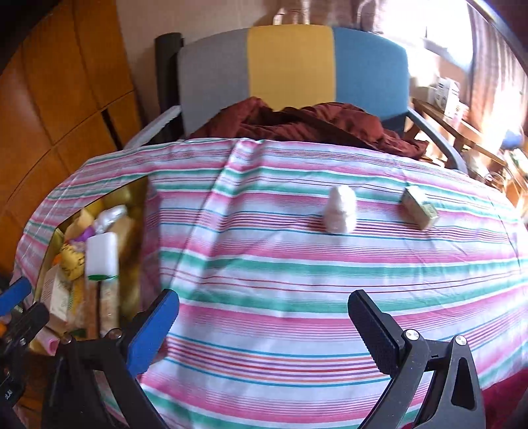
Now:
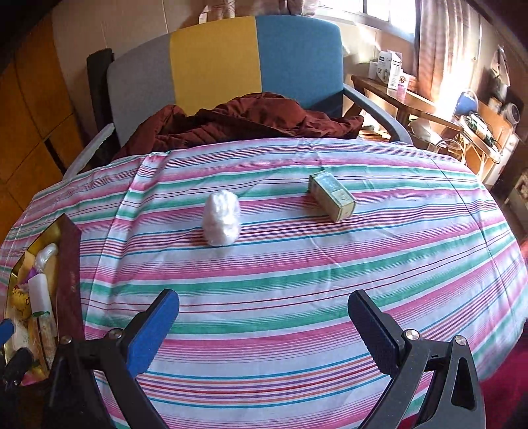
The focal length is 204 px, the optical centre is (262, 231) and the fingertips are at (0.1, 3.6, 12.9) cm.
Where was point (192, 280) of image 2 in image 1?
[314, 262]
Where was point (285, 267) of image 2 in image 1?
[391, 260]
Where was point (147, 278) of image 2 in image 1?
[262, 255]
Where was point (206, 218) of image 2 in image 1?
[332, 207]
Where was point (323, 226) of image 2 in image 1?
[414, 232]
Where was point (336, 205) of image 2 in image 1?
[426, 216]
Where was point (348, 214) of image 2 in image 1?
[431, 225]
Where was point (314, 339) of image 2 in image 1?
[412, 322]
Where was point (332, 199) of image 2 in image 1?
[423, 211]
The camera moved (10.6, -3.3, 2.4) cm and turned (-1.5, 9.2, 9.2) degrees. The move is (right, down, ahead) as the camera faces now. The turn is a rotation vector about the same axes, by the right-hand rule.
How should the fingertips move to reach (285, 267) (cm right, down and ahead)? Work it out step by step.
Match in image 1: (391, 260)
Lens distortion: too large to triangulate
Depth by eye ≈ 22.4 cm
Right of the camera = (x − centre x) × depth ÷ focal length = (285 − 262) × 22.4 ÷ 204 = 2.5 cm
Down from the camera = (y − centre y) × depth ÷ focal length = (267 − 231) × 22.4 ÷ 204 = 4.0 cm
Offset = (right, down, depth) − fingertips = (2.5, 4.0, 22.4) − (0.1, 3.6, 12.9) = (2.4, 0.4, 9.5) cm
Between the fingers? no
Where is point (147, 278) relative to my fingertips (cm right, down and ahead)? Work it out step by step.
Match in image 1: (262, 255)
Lens distortion: too large to triangulate
Depth by eye ≈ 21.4 cm
Right of the camera ≈ -14.1 cm
Down from the camera ≈ 5.8 cm
Offset = (right, down, depth) − fingertips = (-14.1, 5.8, 21.4) − (0.1, 3.6, 12.9) = (-14.2, 2.2, 8.5) cm
Between the fingers? no
